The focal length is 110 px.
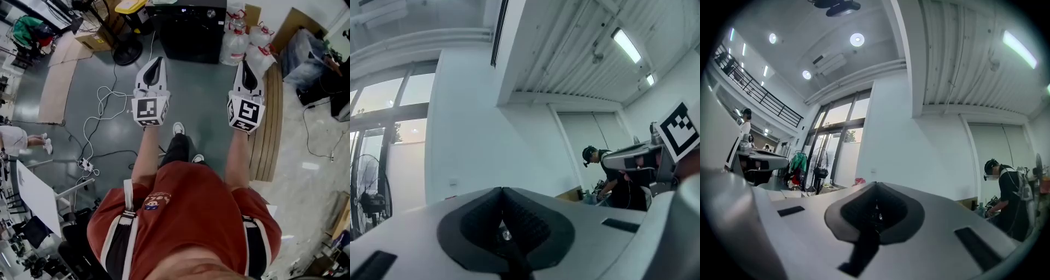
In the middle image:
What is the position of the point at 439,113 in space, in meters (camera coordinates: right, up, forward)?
(-1.369, 0.433, 1.462)

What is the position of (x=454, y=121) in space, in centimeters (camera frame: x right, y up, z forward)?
(-109.0, 29.1, 153.5)

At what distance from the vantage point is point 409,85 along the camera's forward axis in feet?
5.447

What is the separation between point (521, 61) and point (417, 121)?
2.157 metres

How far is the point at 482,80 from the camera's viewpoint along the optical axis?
6.789 feet

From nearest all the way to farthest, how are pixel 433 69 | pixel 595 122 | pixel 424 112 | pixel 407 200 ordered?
pixel 407 200 → pixel 424 112 → pixel 433 69 → pixel 595 122

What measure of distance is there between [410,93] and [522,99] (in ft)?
8.415

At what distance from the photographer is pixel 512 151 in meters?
1.755

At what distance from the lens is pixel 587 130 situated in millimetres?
3100

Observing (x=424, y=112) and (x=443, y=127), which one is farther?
(x=424, y=112)

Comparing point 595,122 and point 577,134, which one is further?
point 595,122

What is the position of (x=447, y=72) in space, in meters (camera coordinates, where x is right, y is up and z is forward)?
(-1.600, 1.470, 1.805)

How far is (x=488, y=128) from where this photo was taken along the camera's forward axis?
5.673ft

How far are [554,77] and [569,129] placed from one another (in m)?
1.269

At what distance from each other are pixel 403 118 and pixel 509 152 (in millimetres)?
2236

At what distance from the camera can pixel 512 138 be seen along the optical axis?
1844 mm

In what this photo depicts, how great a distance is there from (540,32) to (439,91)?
194.7 centimetres

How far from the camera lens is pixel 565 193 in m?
1.827

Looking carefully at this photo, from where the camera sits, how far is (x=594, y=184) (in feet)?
8.225

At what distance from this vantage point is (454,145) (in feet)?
4.635

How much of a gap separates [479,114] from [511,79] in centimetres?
78.5

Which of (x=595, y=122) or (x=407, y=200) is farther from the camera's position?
(x=595, y=122)

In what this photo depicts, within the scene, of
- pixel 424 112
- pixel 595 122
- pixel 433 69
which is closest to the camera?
pixel 424 112
